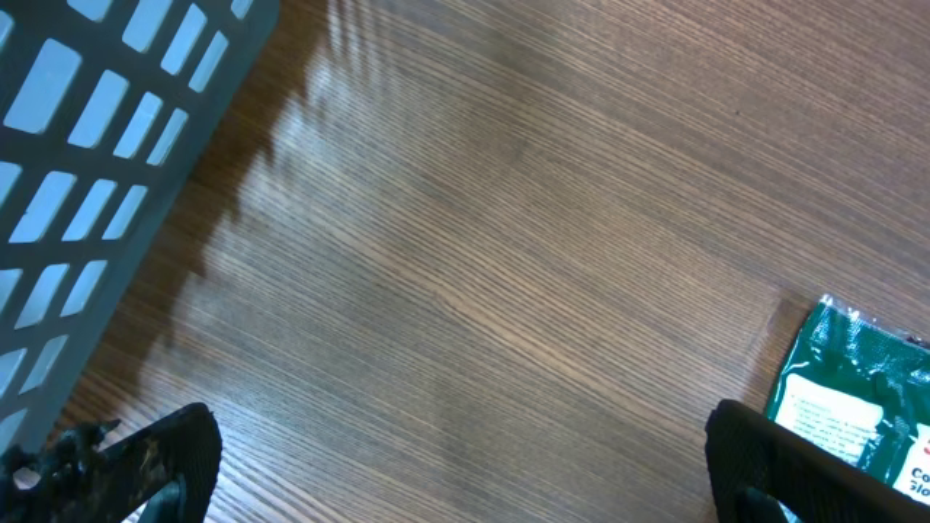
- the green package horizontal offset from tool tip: Right by 208 mm.
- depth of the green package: 252 mm.
